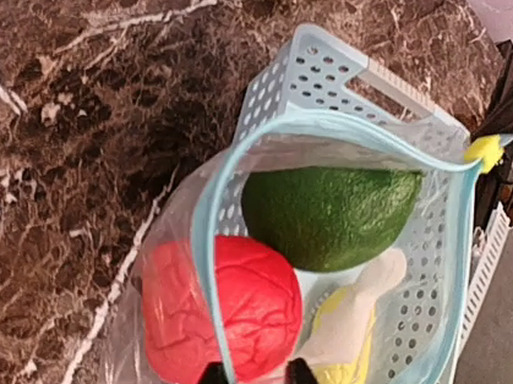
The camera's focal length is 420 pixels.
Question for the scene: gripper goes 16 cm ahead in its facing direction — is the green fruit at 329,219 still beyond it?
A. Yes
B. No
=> B
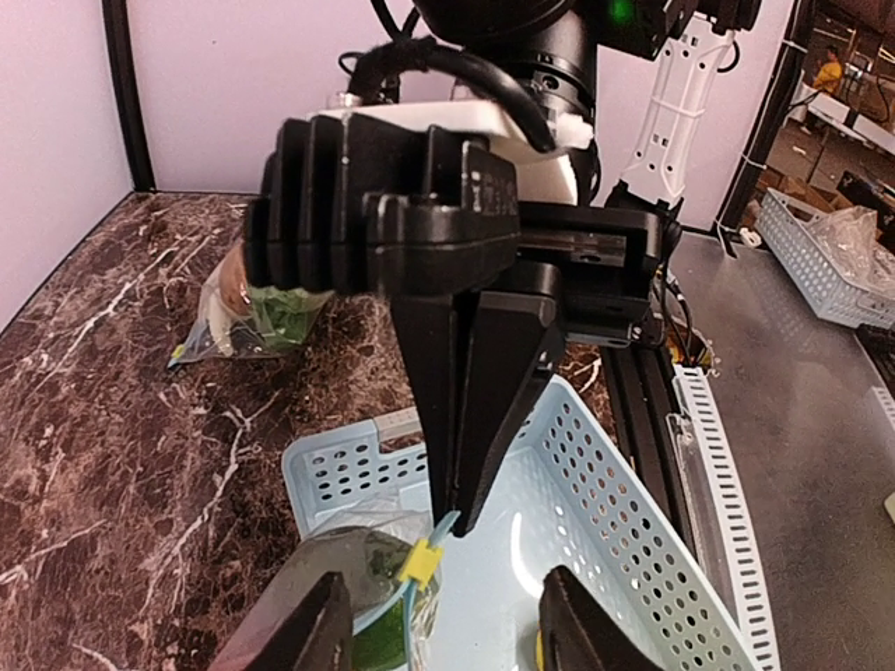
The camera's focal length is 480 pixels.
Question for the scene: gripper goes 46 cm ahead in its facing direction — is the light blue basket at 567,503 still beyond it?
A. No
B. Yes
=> A
